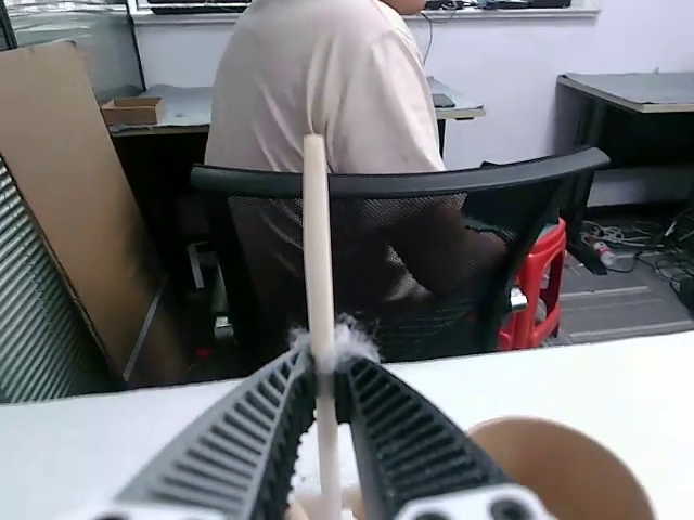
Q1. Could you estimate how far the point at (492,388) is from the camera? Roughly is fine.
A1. Roughly 47 centimetres.

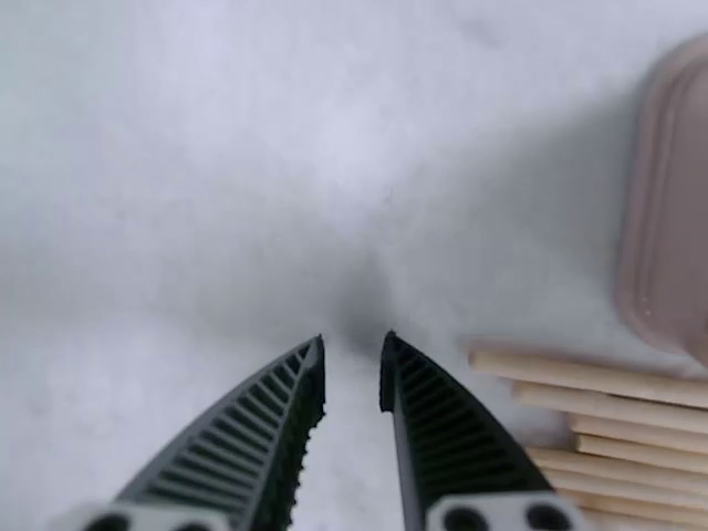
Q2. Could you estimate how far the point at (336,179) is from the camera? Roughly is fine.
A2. Roughly 12 centimetres.

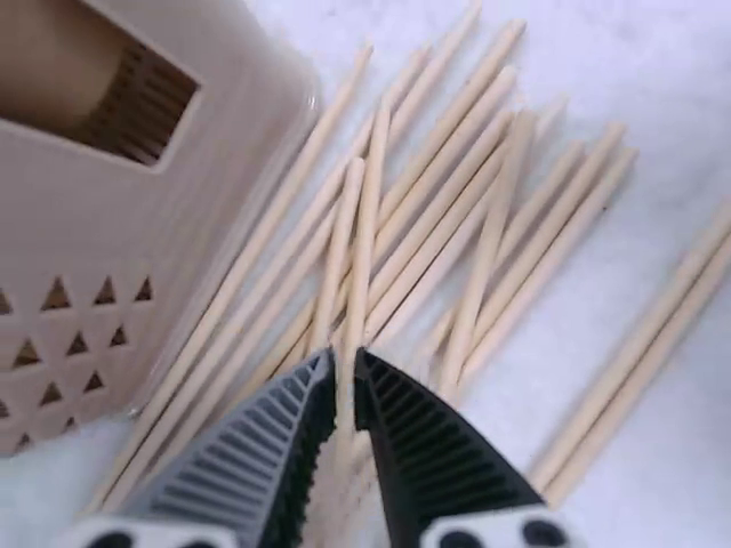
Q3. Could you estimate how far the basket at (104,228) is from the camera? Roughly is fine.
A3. Roughly 12 centimetres.

